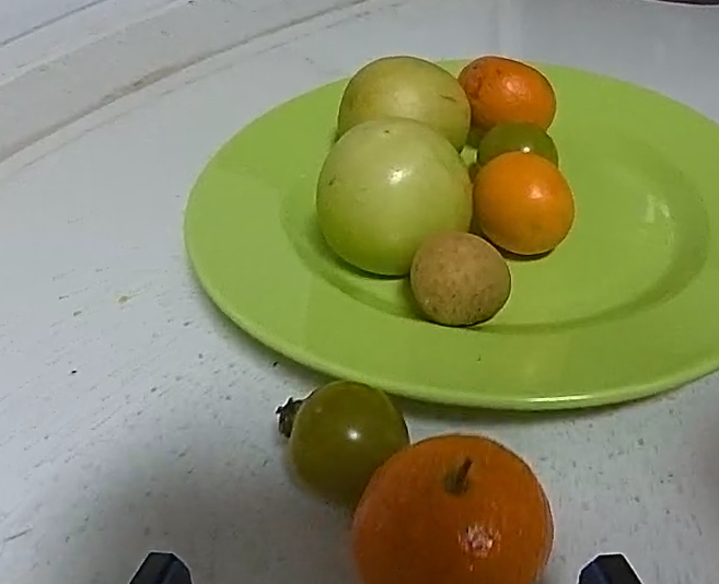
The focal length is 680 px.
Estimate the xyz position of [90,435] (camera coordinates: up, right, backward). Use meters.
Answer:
(-0.040, -0.079, -0.181)

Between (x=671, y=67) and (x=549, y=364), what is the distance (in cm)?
29.0

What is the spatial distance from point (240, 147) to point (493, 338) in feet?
0.46

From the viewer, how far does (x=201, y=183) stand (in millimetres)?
243

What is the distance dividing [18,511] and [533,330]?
0.15 m

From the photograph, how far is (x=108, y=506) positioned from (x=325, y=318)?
78 mm

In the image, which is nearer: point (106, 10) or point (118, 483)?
point (118, 483)

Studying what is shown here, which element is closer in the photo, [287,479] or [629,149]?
[287,479]

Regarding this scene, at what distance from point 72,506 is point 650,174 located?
235mm

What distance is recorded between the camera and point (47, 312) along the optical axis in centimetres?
23.0

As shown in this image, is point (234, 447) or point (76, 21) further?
point (76, 21)

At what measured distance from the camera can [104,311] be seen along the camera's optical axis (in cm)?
22.6

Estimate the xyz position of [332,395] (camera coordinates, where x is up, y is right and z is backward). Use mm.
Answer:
(-23, -6, -150)

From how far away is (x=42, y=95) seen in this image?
1.159ft

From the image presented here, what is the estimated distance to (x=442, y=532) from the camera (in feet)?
0.37

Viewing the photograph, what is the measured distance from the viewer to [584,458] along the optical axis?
15.9 cm

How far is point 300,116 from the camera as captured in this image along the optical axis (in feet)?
0.94

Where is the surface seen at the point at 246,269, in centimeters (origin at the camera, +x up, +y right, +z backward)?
(0.7, -3.4, -20.4)

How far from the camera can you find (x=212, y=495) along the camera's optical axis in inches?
6.36

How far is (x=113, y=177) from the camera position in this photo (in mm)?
305

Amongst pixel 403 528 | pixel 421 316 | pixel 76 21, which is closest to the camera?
pixel 403 528

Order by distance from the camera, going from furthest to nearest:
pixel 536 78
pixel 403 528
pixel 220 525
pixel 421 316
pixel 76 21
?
1. pixel 76 21
2. pixel 536 78
3. pixel 421 316
4. pixel 220 525
5. pixel 403 528

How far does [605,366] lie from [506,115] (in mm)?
128
